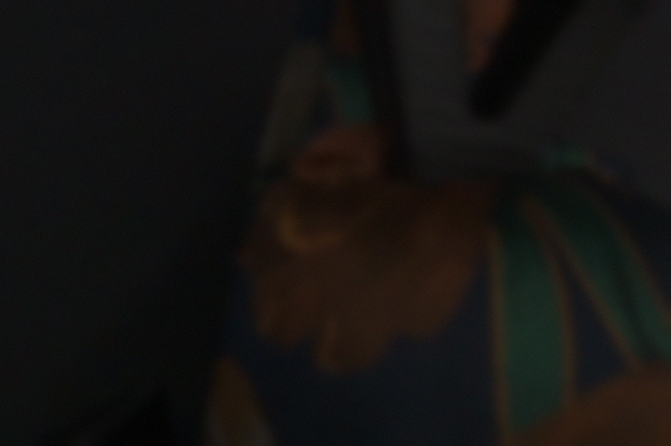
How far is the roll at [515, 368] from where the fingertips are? That's about 34 mm.
